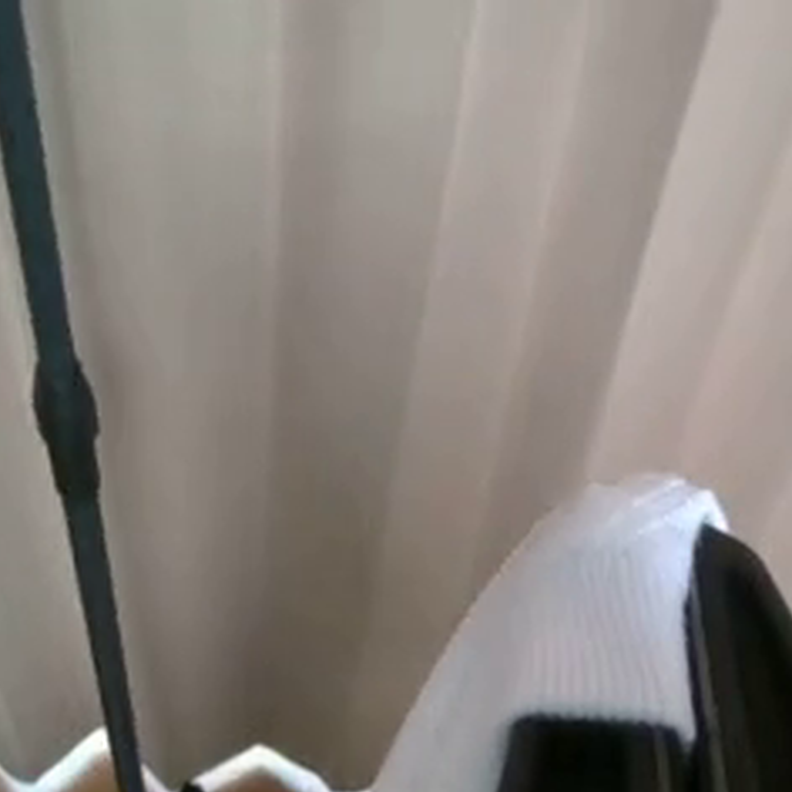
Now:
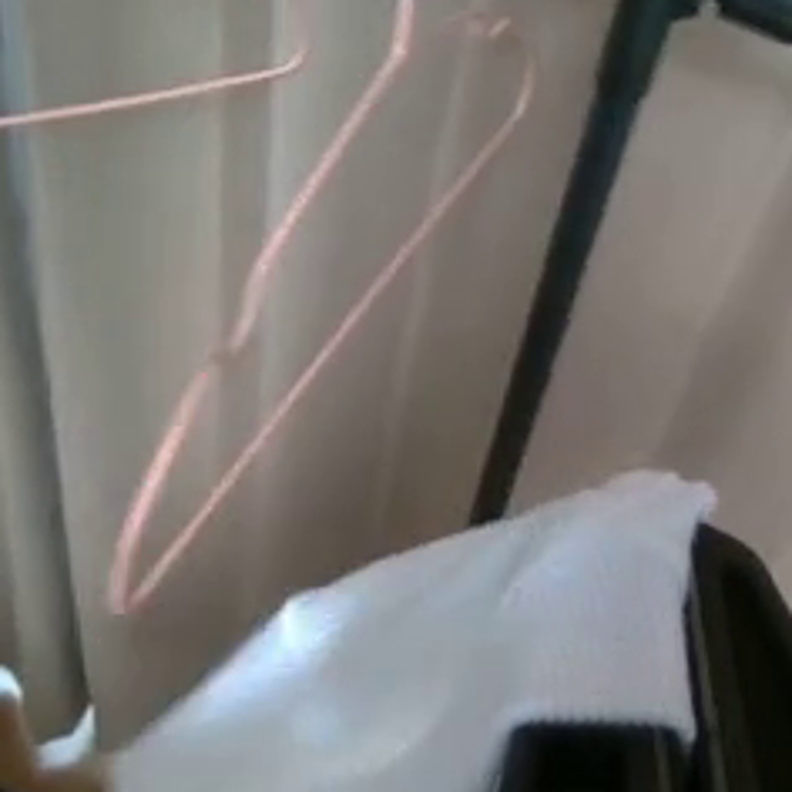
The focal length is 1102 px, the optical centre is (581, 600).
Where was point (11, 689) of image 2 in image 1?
out of view
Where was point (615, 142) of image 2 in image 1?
out of view
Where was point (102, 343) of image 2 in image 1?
out of view
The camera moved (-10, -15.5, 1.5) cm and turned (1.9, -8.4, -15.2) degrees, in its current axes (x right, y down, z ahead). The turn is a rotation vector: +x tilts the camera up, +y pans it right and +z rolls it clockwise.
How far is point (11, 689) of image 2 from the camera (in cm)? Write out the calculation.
In image 1: out of view, so can't triangulate
Estimated depth ≈ 138.6 cm
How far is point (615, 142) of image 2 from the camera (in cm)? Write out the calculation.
In image 1: out of view, so can't triangulate
Estimated depth ≈ 42.2 cm
